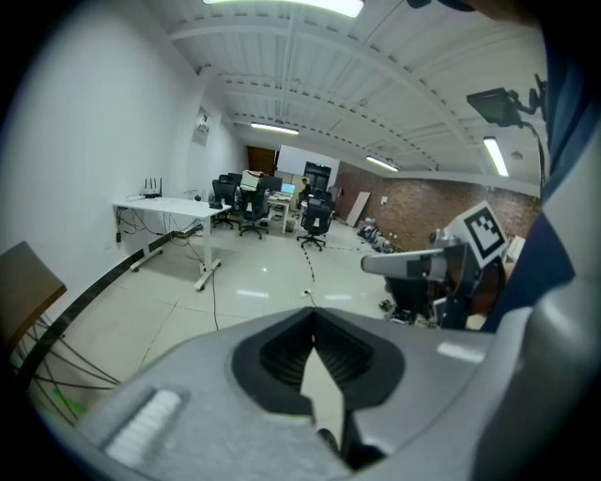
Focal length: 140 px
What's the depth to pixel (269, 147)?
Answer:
4.65 m
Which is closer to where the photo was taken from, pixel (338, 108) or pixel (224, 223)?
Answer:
pixel (338, 108)
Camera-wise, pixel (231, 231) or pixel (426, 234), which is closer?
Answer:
pixel (231, 231)
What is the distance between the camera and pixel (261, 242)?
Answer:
2.50 m
